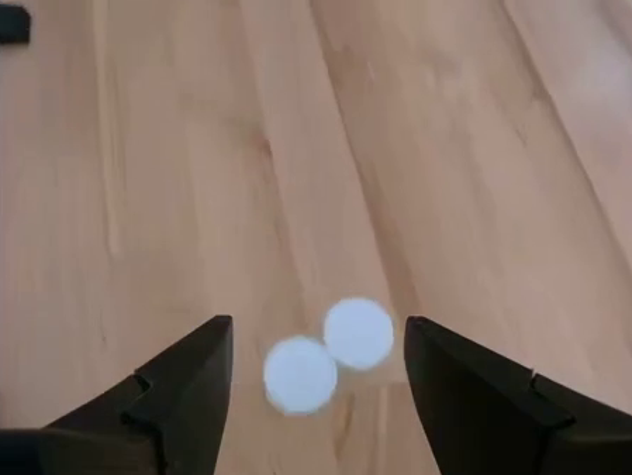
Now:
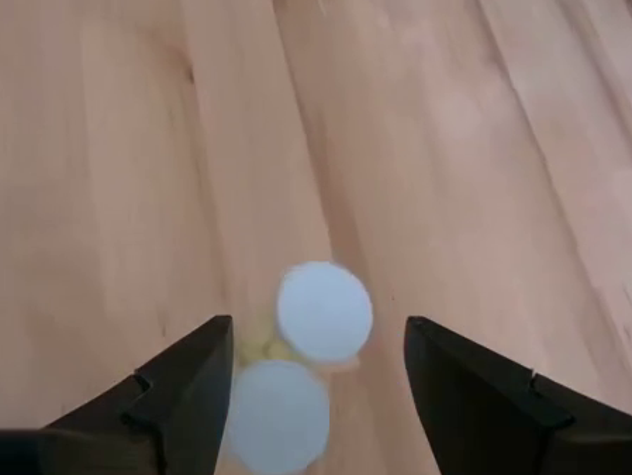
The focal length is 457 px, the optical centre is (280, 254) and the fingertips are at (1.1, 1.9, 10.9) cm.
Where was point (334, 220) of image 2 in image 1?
[389, 259]
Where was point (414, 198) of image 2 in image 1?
[461, 234]
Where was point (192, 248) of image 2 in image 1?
[275, 289]
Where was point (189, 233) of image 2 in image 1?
[273, 277]
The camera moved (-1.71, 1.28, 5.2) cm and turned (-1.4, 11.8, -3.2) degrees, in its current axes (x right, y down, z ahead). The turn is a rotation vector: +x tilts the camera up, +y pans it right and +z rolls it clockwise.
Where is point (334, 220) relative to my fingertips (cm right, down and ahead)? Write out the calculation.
Same point in image 1: (389, 259)
Lens distortion: small
Corrected for the turn = (389, 259) rotated by (1.4, -11.8, 3.2) degrees = (293, 251)
Parallax in x = 293 − 334 = -41 px
Pixels from centre = 293 − 280 = 13 px
Depth = (focal length × move right − pixels from centre × move ahead) ÷ parallax = (457 × (-1.71) − 13 × 5.2) ÷ (-41) = (-781.47 − 67.6) ÷ (-41) = -849.07 ÷ (-41) = 20.7 cm
Right of the camera = (x − centre x) × depth ÷ focal length = (334 − 280) × 20.7 ÷ 457 = 2.4 cm
Down from the camera = (y − centre y) × depth ÷ focal length = (220 − 254) × 20.7 ÷ 457 = -1.5 cm
Offset = (right, down, depth) − fingertips = (2.4, -1.5, 20.7) − (1.1, 1.9, 10.9) = (1.3, -3.4, 9.8) cm
Between the fingers? no
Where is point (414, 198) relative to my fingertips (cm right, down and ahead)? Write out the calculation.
Same point in image 1: (461, 234)
Lens distortion: small
Corrected for the turn = (461, 234) rotated by (1.4, -11.8, 3.2) degrees = (360, 231)
Parallax in x = 360 − 414 = -54 px
Pixels from centre = 360 − 280 = 80 px
Depth = (focal length × move right − pixels from centre × move ahead) ÷ parallax = (457 × (-1.71) − 80 × 5.2) ÷ (-54) = (-781.47 − 416) ÷ (-54) = -1197.47 ÷ (-54) = 22.2 cm
Right of the camera = (x − centre x) × depth ÷ focal length = (414 − 280) × 22.2 ÷ 457 = 6.5 cm
Down from the camera = (y − centre y) × depth ÷ focal length = (198 − 254) × 22.2 ÷ 457 = -2.7 cm
Offset = (right, down, depth) − fingertips = (6.5, -2.7, 22.2) − (1.1, 1.9, 10.9) = (5.4, -4.6, 11.3) cm
Between the fingers? no
